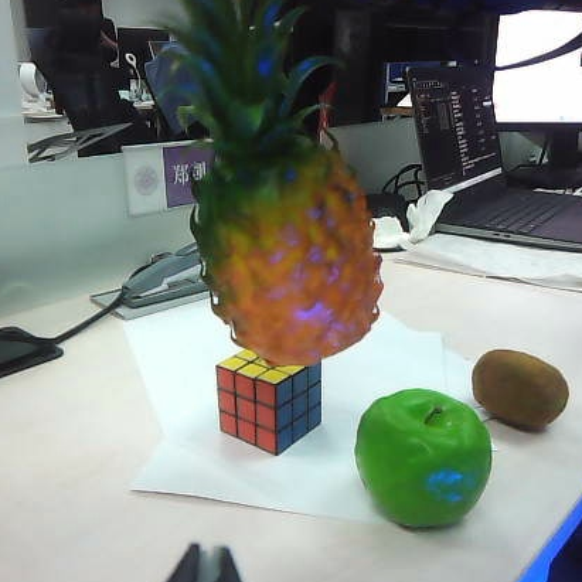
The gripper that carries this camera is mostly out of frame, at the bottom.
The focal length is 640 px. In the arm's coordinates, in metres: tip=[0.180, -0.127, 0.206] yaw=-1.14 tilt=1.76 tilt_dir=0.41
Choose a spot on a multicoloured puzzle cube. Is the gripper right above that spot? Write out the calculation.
Multicoloured puzzle cube: at (269, 401)
Spot straight below the gripper: below the image
Gap right in the image ≈ -0.004 m
Gap up in the image ≈ 0.324 m
Image right, in the arm's axes = (cos(yaw), sin(yaw)) = (cos(-1.14), sin(-1.14)) = (0.418, -0.909)
Image up, in the arm's axes = (-sin(yaw), cos(yaw)) = (0.909, 0.418)
Move = gap right × image right + gap up × image up = -0.004 × (0.418, -0.909) + 0.324 × (0.909, 0.418) = (0.293, 0.139) m
Goal = tip + move = (0.180, -0.127) + (0.293, 0.139) = (0.473, 0.012) m
Distance to move = √(0.293² + 0.139²) = 0.324 m
Lined up (within 0.02 m)? 0.324 ≥ 0.02, so no
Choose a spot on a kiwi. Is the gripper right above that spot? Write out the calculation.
Kiwi: at (517, 390)
Spot straight below the gripper: below the image
Gap right in the image ≈ 0.179 m
Gap up in the image ≈ 0.359 m
Image right, in the arm's axes = (cos(yaw), sin(yaw)) = (cos(-1.14), sin(-1.14)) = (0.418, -0.909)
Image up, in the arm's axes = (-sin(yaw), cos(yaw)) = (0.909, 0.418)
Move = gap right × image right + gap up × image up = 0.179 × (0.418, -0.909) + 0.359 × (0.909, 0.418) = (0.401, -0.013) m
Goal = tip + move = (0.180, -0.127) + (0.401, -0.013) = (0.581, -0.140) m
Distance to move = √(0.401² + (-0.013)²) = 0.401 m
Lined up (within 0.02 m)? 0.401 ≥ 0.02, so no
